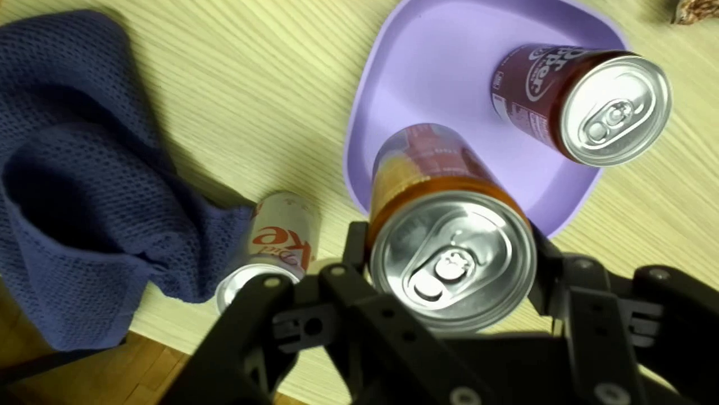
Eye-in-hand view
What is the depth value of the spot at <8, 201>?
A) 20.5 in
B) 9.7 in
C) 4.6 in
B) 9.7 in
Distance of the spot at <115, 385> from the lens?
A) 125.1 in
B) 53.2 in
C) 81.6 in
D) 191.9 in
B) 53.2 in
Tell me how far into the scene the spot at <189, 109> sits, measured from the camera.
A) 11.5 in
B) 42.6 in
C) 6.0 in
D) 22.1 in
A) 11.5 in
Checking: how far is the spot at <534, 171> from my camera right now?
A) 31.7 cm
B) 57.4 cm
A) 31.7 cm
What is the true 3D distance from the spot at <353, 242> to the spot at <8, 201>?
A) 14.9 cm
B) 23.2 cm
B) 23.2 cm
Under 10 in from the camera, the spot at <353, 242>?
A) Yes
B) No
A) Yes
